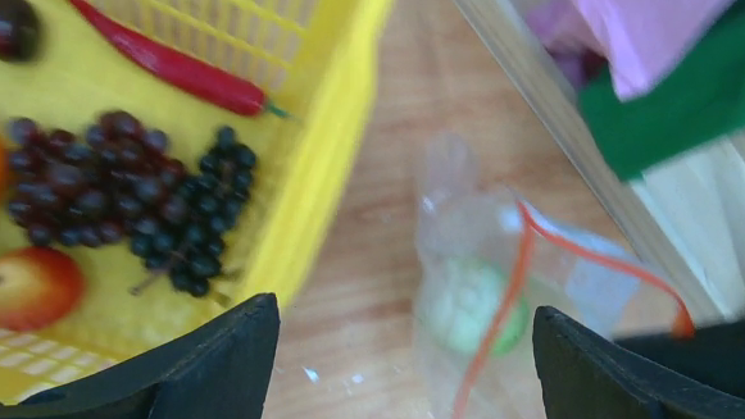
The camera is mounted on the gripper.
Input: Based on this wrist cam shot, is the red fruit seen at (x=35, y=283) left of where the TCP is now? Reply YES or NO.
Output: YES.
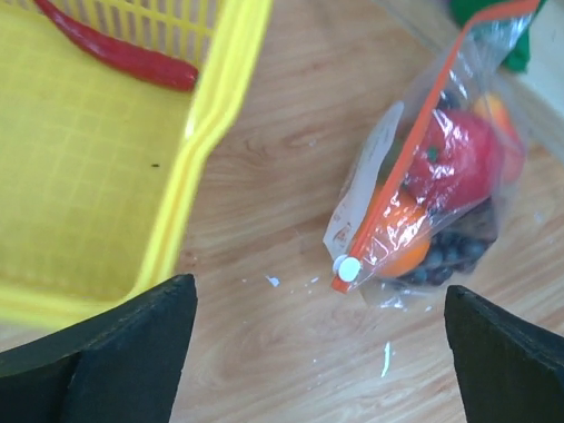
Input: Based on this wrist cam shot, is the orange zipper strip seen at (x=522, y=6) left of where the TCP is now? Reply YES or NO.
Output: NO.
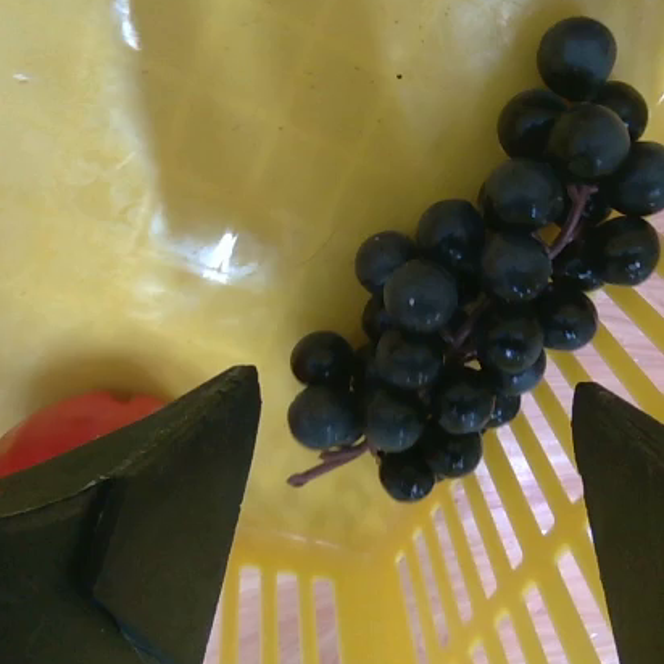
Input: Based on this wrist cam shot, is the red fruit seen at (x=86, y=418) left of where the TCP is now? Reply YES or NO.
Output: YES.
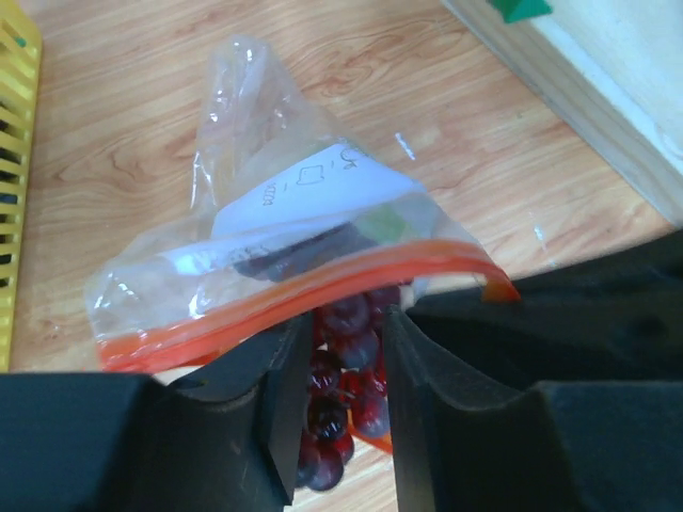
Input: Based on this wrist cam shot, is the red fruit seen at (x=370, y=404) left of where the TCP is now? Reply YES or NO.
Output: NO.
